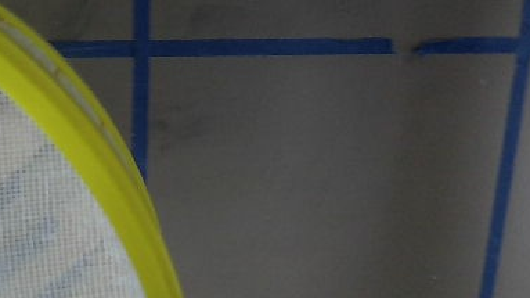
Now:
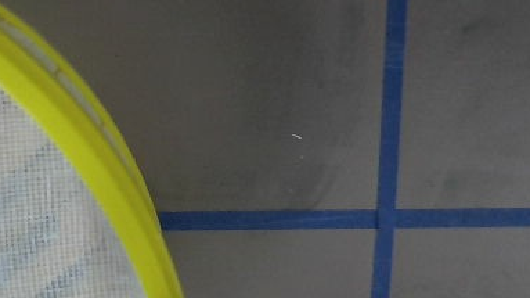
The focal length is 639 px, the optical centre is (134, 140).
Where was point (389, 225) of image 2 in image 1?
[144, 54]
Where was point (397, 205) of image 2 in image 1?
[151, 37]
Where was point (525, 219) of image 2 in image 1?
[265, 51]
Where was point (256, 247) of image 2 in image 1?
hidden
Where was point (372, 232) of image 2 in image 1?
[130, 60]
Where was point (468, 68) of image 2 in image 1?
out of view
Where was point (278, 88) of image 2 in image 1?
out of view
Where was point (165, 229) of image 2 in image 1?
out of view
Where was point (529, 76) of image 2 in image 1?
out of view
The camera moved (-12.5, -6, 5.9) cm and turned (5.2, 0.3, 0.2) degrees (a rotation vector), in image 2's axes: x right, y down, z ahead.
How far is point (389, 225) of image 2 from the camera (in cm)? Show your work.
In image 1: (144, 54)
Lens distortion: small
Without the rotation = (144, 54) rotated by (-5.2, -0.3, -0.2) degrees = (140, 112)
Parallax in x = 140 - 389 = -249 px
Pixels from centre = 140 - 134 = 6 px
Depth = (focal length * move right - pixels from centre * move ahead) / parallax = (639 * (-12.5) - 6 * 5.9) / (-249) = (-7987.5 - 35.4) / (-249) = -8022.9 / (-249) = 32.2 cm
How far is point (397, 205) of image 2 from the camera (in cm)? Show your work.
In image 1: (151, 37)
Lens distortion: small
Without the rotation = (151, 37) rotated by (-5.2, -0.3, -0.2) degrees = (147, 96)
Parallax in x = 147 - 397 = -250 px
Pixels from centre = 147 - 134 = 13 px
Depth = (focal length * move right - pixels from centre * move ahead) / parallax = (639 * (-12.5) - 13 * 5.9) / (-250) = (-7987.5 - 76.7) / (-250) = -8064.2 / (-250) = 32.3 cm
